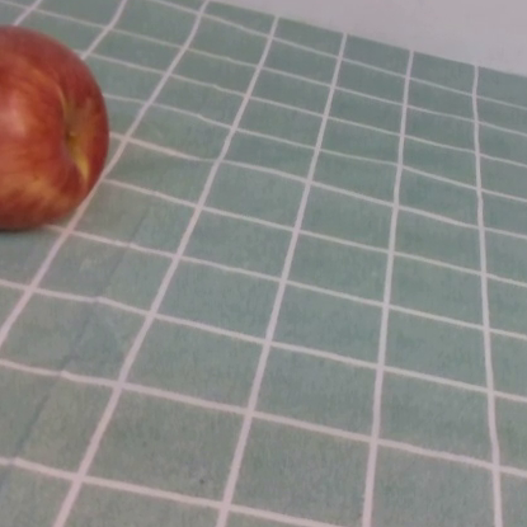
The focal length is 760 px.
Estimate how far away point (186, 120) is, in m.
0.435
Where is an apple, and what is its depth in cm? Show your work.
Position in the image: (31, 109)
Edge pixels: (33, 31), (33, 227)
Size in pixels = 227 - 31 = 196 px
Real size: about 8.2 cm
Distance = focal length * real size / size in pixels = 760 * 8.2 / 196 = 31.8 cm
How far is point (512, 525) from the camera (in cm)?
29.9
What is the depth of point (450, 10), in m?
0.547
